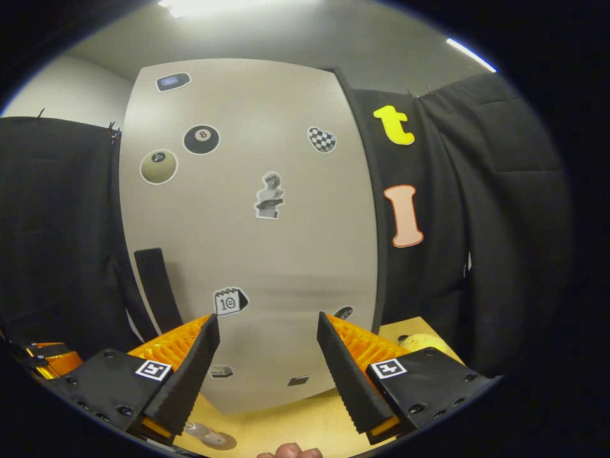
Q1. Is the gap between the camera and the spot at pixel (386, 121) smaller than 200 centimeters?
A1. Yep

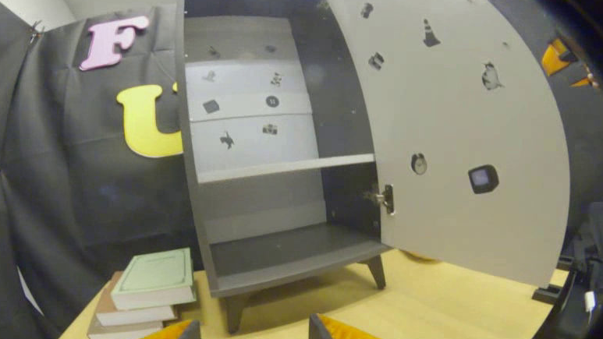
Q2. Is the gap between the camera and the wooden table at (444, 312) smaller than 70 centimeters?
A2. Yep

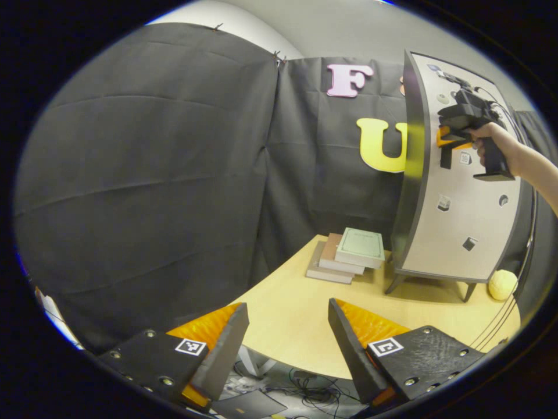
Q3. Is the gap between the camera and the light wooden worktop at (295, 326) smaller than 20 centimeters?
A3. Nope

